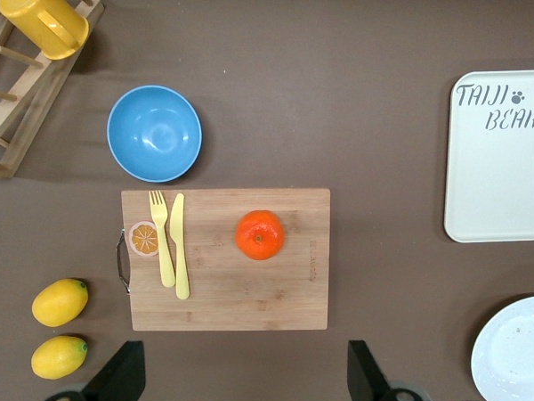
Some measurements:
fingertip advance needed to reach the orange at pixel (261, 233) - 12.9 in
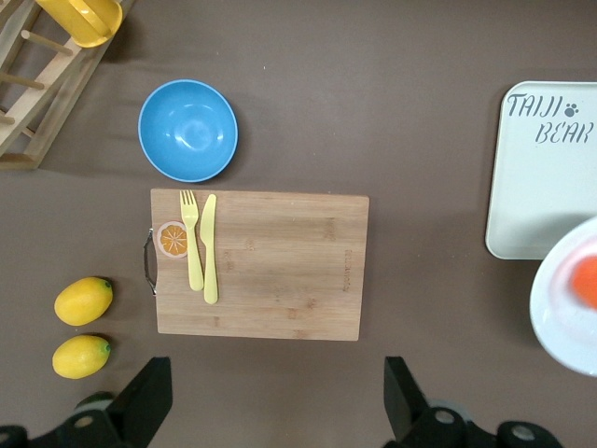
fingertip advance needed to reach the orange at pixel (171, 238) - 15.4 in
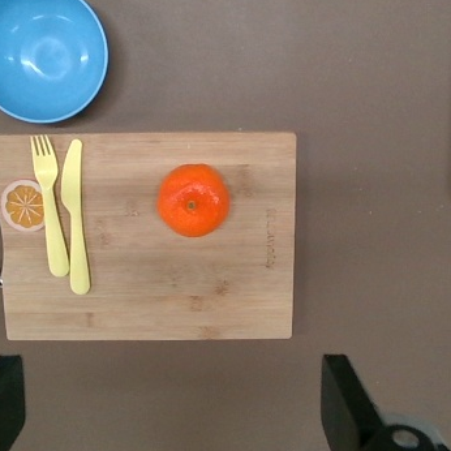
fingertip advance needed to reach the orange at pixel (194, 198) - 12.9 in
